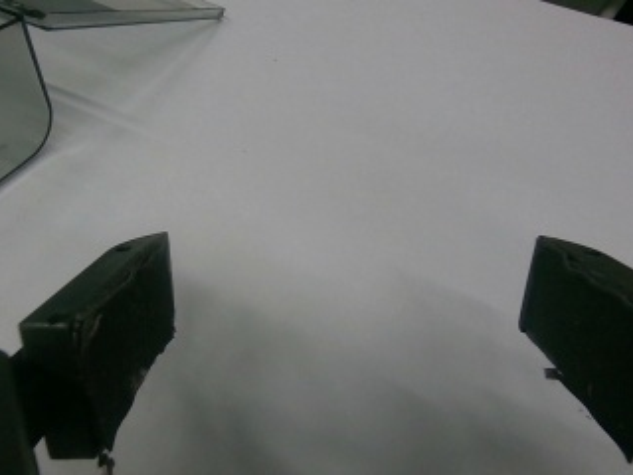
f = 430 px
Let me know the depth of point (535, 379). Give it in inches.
Roughly 5.3 inches from the viewpoint.
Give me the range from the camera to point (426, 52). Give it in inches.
Estimated at 10.1 inches.
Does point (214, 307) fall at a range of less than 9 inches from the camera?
yes
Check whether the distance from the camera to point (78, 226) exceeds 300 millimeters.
no
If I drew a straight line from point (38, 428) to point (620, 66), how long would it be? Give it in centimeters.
approx 36.6 centimeters
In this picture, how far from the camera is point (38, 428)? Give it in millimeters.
Approximately 61 millimeters.
